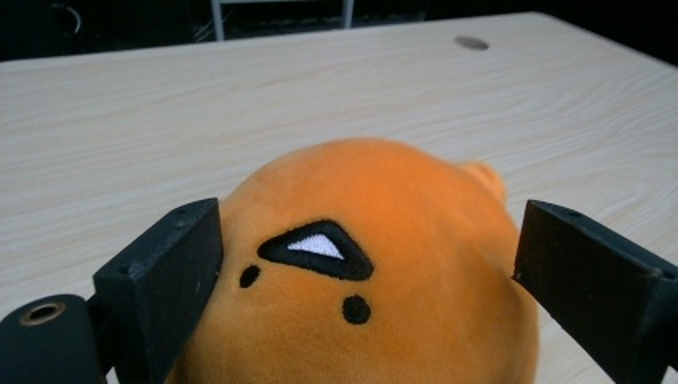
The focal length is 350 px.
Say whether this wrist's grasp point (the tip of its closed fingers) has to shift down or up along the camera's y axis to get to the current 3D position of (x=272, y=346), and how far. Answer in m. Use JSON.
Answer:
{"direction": "down", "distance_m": 0.029}

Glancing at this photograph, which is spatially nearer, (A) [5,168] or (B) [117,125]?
(A) [5,168]

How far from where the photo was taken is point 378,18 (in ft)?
7.656

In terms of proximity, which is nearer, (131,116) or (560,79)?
(131,116)

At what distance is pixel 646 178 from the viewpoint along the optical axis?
297mm

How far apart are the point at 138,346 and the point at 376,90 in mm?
337

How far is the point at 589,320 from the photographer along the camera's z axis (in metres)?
0.075

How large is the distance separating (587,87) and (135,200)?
49.5 centimetres

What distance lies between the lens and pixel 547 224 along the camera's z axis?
87mm

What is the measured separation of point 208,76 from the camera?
0.351 m

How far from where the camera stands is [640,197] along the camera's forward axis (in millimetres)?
277

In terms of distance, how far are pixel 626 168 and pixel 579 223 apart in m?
0.301

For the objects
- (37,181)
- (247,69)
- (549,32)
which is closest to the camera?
(37,181)

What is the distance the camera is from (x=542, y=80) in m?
0.419

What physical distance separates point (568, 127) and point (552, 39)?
0.880ft

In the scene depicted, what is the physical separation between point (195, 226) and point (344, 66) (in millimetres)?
353

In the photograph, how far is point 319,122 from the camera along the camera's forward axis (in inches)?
12.24

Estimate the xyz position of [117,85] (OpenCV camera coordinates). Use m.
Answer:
(-0.208, -0.100, 0.323)

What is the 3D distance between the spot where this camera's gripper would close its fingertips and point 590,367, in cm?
15.8

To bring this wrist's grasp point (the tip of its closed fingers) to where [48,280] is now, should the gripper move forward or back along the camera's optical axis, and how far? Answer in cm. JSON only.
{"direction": "forward", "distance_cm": 6.9}

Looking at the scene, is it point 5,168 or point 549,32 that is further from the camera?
point 549,32

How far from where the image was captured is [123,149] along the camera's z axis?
261mm

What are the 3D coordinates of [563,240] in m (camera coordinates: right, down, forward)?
(0.053, 0.012, 0.082)

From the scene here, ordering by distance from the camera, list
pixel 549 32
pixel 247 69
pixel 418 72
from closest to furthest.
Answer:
pixel 247 69 < pixel 418 72 < pixel 549 32

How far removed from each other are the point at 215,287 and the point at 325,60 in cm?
35.9

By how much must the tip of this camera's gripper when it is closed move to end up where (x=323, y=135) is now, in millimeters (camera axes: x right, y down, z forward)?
(-23, -56, 184)

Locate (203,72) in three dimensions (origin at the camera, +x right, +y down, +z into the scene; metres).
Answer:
(-0.139, -0.123, 0.355)
